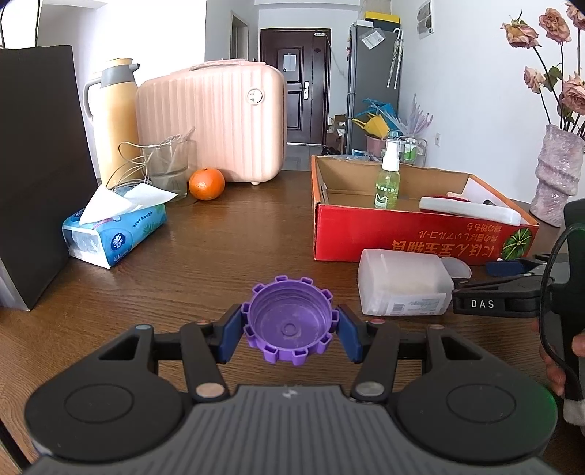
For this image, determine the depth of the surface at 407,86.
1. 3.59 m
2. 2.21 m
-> 2
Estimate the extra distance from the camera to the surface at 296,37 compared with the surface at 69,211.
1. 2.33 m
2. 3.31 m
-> 2
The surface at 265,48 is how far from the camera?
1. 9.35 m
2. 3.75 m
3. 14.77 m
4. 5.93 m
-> 2
